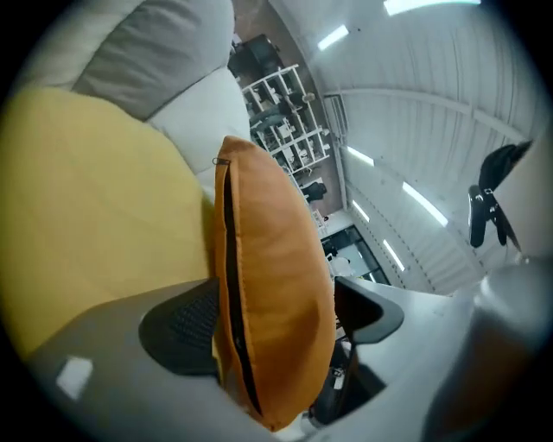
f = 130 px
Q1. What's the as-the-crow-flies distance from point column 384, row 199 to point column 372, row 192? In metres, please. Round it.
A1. 0.58 m

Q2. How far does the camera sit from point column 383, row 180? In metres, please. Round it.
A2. 3.07 m

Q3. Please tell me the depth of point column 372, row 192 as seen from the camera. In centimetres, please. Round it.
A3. 389 cm

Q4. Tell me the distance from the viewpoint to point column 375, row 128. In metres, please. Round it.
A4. 2.34 m

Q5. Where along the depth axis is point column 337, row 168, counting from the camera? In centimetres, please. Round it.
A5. 504 cm

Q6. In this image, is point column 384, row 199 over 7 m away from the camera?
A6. no

